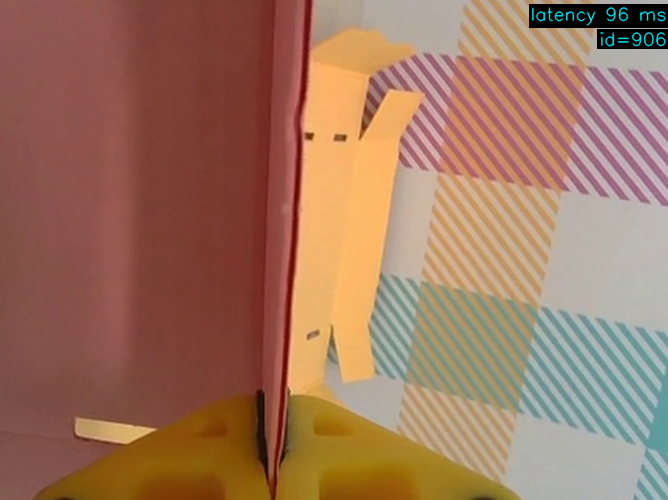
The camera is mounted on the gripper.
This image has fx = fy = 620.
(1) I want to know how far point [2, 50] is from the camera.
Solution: 4.0 inches
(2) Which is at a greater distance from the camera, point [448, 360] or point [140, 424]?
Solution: point [448, 360]
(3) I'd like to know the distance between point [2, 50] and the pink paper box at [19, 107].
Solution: 0.4 inches
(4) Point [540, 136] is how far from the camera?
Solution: 17.9 inches
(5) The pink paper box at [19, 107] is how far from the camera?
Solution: 4.1 inches
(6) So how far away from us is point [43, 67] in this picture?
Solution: 4.0 inches
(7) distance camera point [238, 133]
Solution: 4.1 inches
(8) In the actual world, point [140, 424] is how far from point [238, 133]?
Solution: 2.4 inches
